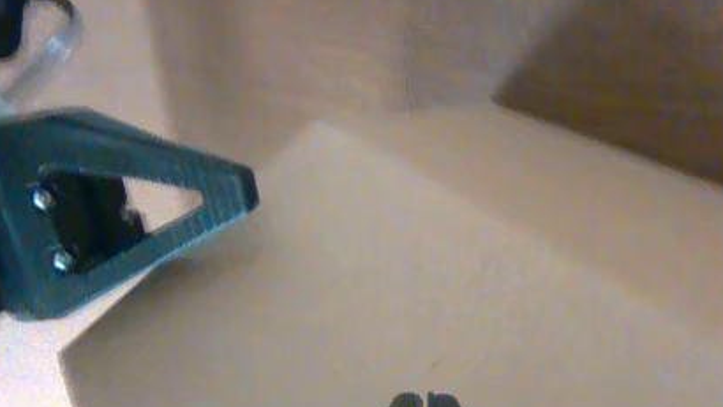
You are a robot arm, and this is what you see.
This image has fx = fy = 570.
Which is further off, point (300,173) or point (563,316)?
point (300,173)
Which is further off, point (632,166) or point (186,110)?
point (186,110)
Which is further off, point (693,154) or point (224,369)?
point (693,154)
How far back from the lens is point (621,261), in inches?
6.1
